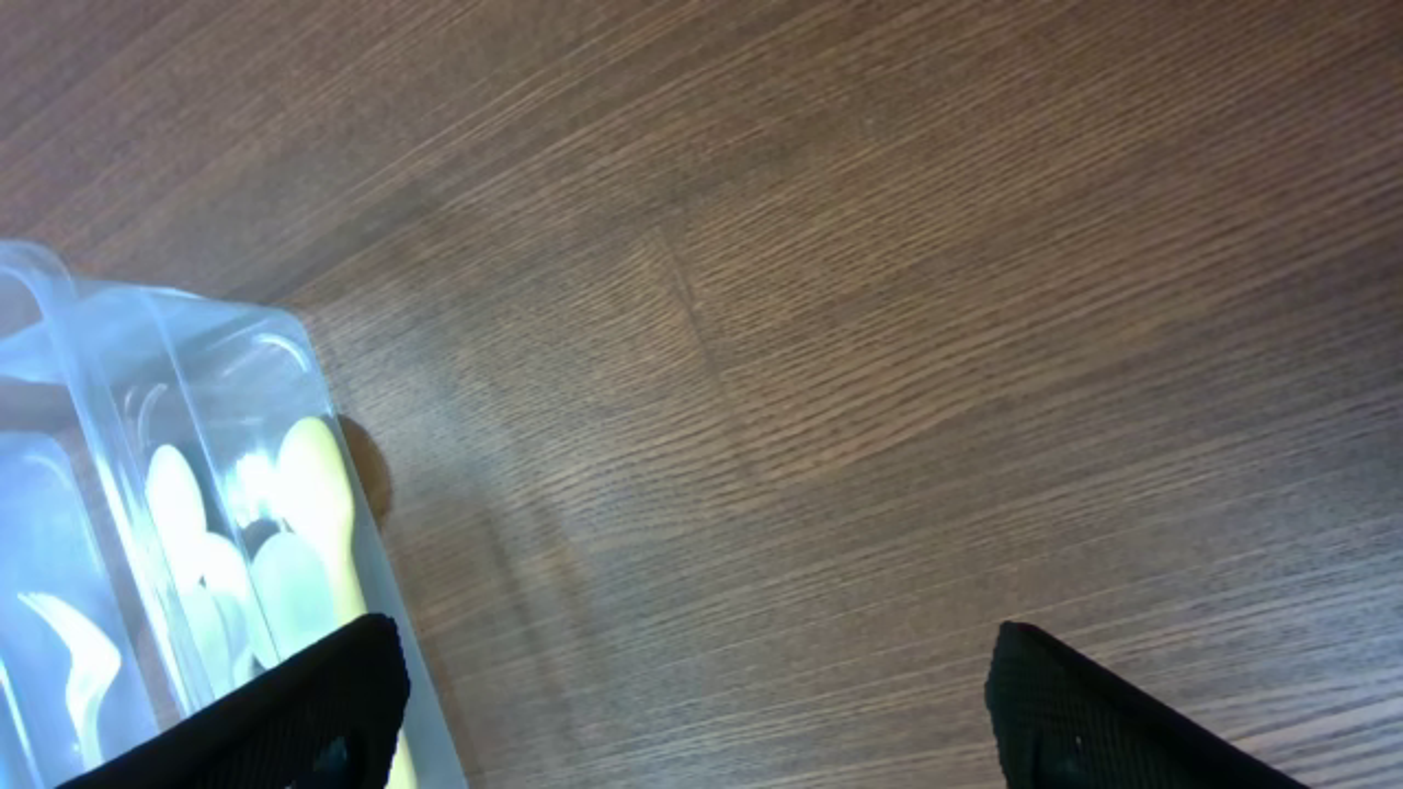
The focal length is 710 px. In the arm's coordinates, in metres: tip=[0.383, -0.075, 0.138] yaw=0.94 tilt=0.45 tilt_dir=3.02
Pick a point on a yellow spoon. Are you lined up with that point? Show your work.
Yellow spoon: at (318, 502)
Spot straight below the gripper: (798, 477)
Gap right in the picture ≈ -0.193 m
Gap up in the picture ≈ -0.020 m
Picture right, in the arm's axes = (cos(yaw), sin(yaw)) = (cos(0.94), sin(0.94)) = (0.590, 0.808)
Picture up, in the arm's axes = (-sin(yaw), cos(yaw)) = (-0.808, 0.590)
Move = gap right · picture right + gap up · picture up = -0.193 · (0.590, 0.808) + (-0.020) · (-0.808, 0.590) = (-0.098, -0.168) m
Goal = tip + move = (0.383, -0.075) + (-0.098, -0.168) = (0.285, -0.243) m
Distance to move = √((-0.098)² + (-0.168)²) = 0.194 m
Lined up (within 0.02 m)? 0.194 ≥ 0.02, so no
